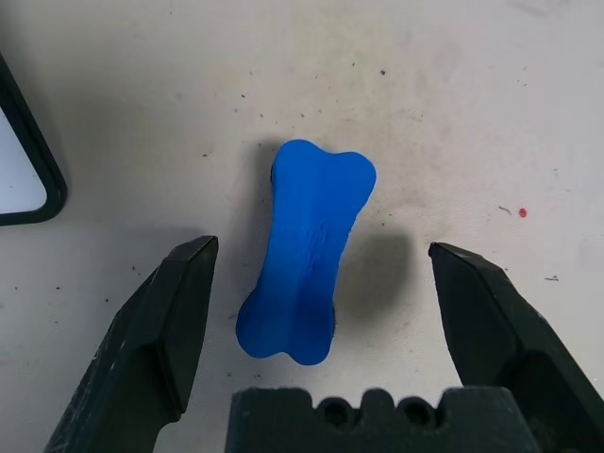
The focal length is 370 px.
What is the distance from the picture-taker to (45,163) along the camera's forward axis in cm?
12.5

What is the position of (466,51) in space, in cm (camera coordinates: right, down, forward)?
(6.3, -6.5, 13.7)

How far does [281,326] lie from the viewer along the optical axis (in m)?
0.12

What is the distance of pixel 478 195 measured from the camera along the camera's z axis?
13.6cm

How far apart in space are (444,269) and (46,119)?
150 mm

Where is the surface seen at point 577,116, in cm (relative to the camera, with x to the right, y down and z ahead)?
(10.4, -4.1, 13.6)

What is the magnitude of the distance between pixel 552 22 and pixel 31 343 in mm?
228

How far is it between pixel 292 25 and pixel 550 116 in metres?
0.10

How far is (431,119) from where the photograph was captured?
137mm

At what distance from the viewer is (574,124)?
136mm

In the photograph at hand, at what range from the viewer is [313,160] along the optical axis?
4.60 inches

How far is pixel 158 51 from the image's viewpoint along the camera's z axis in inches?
5.40

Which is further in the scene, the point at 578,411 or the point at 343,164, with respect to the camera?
the point at 343,164

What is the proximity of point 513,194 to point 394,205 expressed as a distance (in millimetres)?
44

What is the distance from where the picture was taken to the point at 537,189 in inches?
5.35

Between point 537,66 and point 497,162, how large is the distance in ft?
0.13

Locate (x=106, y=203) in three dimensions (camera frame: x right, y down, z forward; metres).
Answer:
(-0.072, -0.009, 0.139)

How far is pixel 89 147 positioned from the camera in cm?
13.8

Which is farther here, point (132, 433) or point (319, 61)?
point (319, 61)

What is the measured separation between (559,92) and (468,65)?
35 mm

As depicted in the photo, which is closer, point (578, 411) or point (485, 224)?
point (578, 411)
